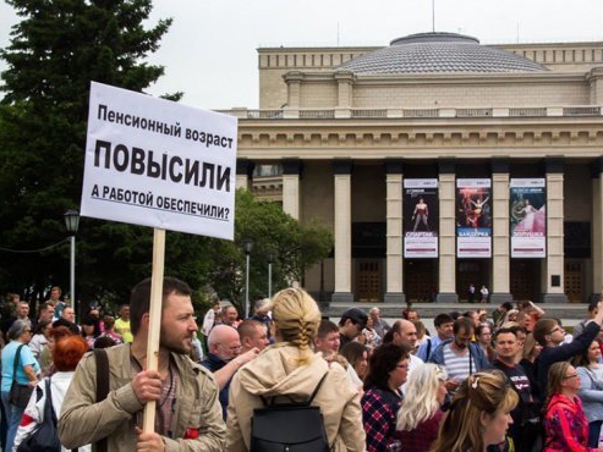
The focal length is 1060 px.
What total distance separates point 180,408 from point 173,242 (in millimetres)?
29766

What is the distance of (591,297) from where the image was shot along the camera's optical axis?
7386cm

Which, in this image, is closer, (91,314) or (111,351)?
(111,351)

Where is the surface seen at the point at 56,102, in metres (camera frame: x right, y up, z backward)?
(-8.12, 4.12, -35.23)

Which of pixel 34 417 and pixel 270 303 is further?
pixel 34 417

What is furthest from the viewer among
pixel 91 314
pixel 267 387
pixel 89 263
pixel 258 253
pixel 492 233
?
pixel 492 233

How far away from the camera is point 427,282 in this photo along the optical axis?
77.6 m

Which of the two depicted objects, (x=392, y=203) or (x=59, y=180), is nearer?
(x=59, y=180)

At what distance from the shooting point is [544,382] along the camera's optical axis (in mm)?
10598

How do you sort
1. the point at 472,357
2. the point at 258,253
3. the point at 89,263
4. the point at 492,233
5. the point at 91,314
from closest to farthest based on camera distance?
1. the point at 472,357
2. the point at 91,314
3. the point at 89,263
4. the point at 258,253
5. the point at 492,233

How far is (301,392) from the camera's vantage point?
5.01 meters

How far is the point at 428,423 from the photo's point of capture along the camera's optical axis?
707 centimetres

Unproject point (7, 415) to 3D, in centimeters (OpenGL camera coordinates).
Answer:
(-298, -193, -1077)

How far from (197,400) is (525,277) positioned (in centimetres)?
7427

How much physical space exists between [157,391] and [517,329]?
22.7 ft

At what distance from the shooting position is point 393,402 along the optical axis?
722 centimetres

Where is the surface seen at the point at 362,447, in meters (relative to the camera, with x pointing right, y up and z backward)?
(0.30, -1.09, -5.22)

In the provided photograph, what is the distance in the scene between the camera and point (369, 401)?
719cm

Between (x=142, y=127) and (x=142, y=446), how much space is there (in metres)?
1.53

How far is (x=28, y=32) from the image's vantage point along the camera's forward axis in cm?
3500

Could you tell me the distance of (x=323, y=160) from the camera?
7403cm

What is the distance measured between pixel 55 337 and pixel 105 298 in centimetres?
3050

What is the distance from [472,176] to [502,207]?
4.11 m
